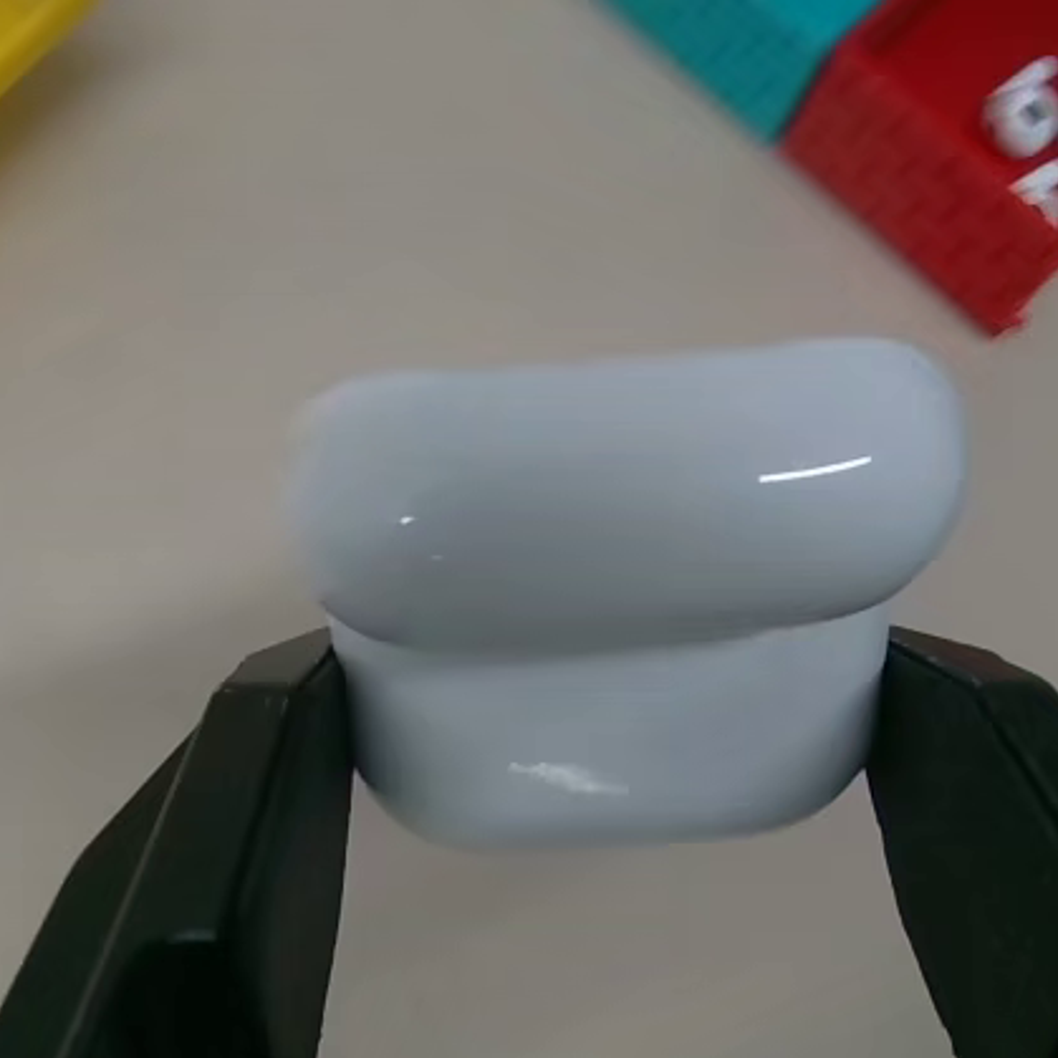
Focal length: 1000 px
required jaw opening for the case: 1.8 inches.
